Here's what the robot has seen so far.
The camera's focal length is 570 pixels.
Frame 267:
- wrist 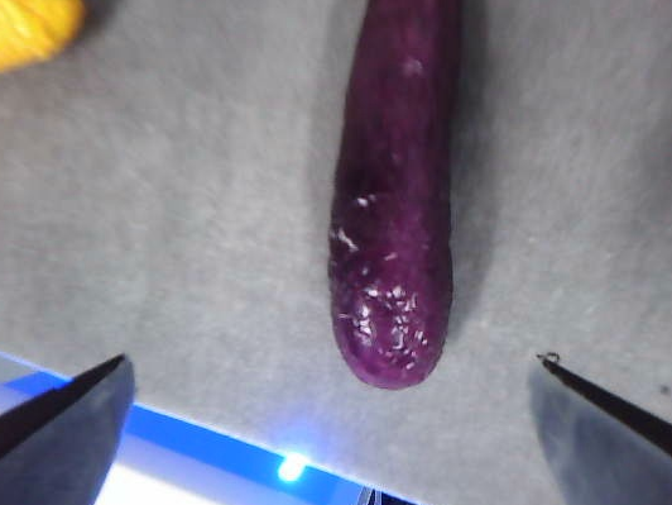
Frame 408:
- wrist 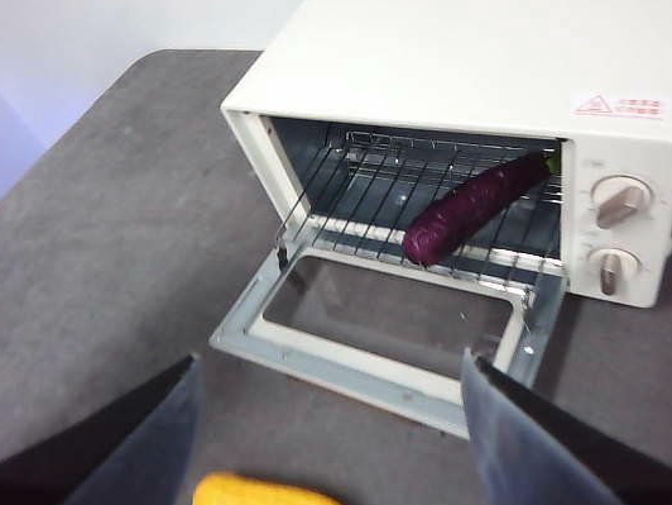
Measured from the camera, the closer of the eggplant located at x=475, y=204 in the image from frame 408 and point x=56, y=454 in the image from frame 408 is point x=56, y=454 in the image from frame 408.
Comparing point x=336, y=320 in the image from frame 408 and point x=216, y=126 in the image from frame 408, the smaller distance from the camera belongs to point x=336, y=320 in the image from frame 408.
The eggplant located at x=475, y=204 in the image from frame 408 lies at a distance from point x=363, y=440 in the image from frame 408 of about 8.6 in.
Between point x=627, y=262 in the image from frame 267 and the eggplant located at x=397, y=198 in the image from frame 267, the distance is 3.3 in.
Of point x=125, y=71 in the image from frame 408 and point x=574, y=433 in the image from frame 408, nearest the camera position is point x=574, y=433 in the image from frame 408.
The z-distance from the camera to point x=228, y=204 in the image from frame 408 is 28.4 in.
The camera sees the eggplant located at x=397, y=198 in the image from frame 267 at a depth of 6.6 in.
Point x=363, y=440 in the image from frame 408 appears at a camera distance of 18.9 in.
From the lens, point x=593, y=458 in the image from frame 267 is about 3.9 in away.
